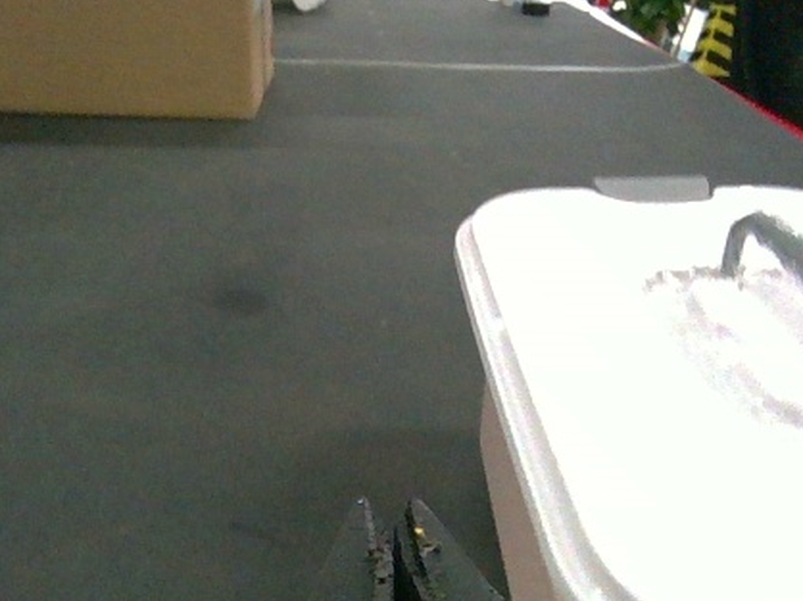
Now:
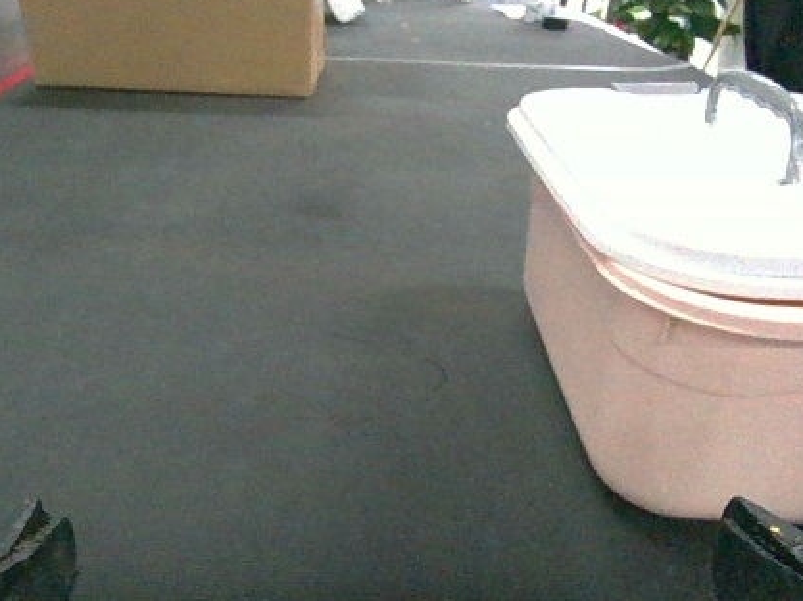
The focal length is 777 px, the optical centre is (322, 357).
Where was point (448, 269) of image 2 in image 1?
[389, 398]
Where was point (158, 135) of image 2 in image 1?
[65, 182]
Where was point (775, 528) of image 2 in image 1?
on the gripper
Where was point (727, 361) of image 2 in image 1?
out of view
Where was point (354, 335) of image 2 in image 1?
[256, 525]
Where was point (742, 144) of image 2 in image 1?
[775, 326]
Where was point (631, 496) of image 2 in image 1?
out of view
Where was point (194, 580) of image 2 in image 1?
out of view
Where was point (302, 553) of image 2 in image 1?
out of view
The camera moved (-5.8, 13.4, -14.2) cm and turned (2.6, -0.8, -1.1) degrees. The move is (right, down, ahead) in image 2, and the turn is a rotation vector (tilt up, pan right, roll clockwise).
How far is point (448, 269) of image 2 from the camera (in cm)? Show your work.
Match in image 1: (389, 398)
Lens distortion: small
Without the rotation = (389, 398) rotated by (-2.6, 0.8, 1.1) degrees = (399, 435)
Parallax in y = 435 - 269 = 166 px
Pixels from centre = 435 - 357 = 78 px
Depth = (focal length · move down - pixels from centre · move ahead) / parallax = (777 · 13.4 - 78 · (-14.2)) / 166 = (10411.8 - (-1107.6)) / 166 = 11519.4 / 166 = 69.4 cm
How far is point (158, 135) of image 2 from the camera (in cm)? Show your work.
Match in image 1: (65, 182)
Lens distortion: small
Without the rotation = (65, 182) rotated by (-2.6, 0.8, 1.1) degrees = (82, 215)
Parallax in y = 215 - 135 = 80 px
Pixels from centre = 215 - 357 = -142 px
Depth = (focal length · move down - pixels from centre · move ahead) / parallax = (777 · 13.4 - (-142) · (-14.2)) / 80 = (10411.8 - 2016.4) / 80 = 8395.4 / 80 = 104.9 cm
